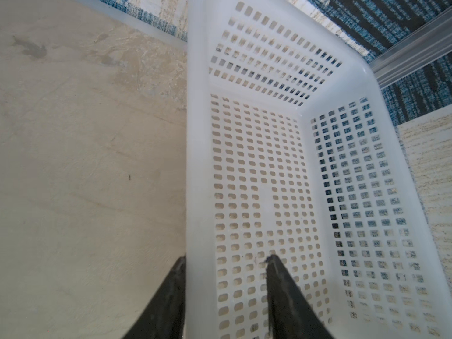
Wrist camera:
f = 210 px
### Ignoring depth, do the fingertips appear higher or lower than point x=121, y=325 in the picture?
higher

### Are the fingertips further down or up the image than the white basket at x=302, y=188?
down

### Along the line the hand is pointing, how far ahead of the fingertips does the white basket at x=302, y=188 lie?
14.8 centimetres

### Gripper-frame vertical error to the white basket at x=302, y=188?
down 6.1 centimetres

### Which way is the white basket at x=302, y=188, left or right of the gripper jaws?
right

